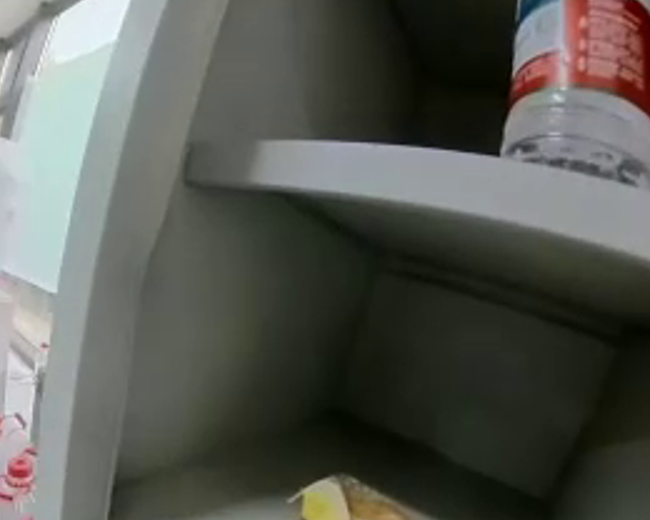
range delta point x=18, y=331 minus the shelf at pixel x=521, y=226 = 139 cm.
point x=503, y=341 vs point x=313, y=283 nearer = Point x=313, y=283.
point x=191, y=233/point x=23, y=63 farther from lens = Point x=23, y=63.
